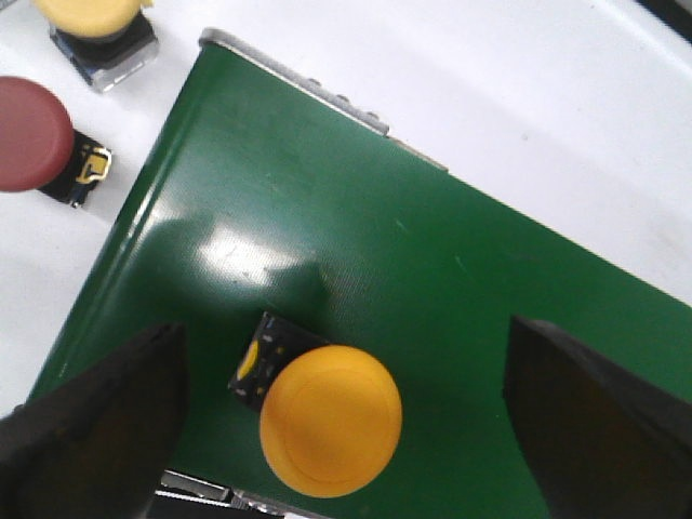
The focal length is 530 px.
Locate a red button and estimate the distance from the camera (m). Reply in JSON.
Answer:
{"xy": [30, 131], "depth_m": 0.176}

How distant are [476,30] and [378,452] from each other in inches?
9.77

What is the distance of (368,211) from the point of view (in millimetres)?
217

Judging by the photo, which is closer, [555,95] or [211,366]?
[211,366]

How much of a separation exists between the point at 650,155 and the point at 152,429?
35.4 cm

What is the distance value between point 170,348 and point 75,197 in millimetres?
154

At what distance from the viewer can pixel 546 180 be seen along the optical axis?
1.057 feet

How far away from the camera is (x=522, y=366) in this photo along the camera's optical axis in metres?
0.105

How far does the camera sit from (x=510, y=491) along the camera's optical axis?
0.237m

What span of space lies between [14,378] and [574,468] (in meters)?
0.244

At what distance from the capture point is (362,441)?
5.83 inches

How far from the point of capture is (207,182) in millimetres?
198

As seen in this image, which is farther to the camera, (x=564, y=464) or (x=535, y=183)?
(x=535, y=183)

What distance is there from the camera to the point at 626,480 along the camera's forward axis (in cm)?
7.3

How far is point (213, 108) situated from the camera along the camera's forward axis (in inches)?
7.81

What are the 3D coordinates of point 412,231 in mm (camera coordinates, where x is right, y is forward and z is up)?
(28, 223, 2)

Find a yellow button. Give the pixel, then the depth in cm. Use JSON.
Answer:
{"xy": [330, 420], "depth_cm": 14.6}

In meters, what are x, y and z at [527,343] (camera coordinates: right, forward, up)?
(0.035, 0.104, -0.021)

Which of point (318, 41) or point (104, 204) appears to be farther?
point (318, 41)

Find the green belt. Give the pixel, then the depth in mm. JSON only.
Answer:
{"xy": [433, 250], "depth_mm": 226}
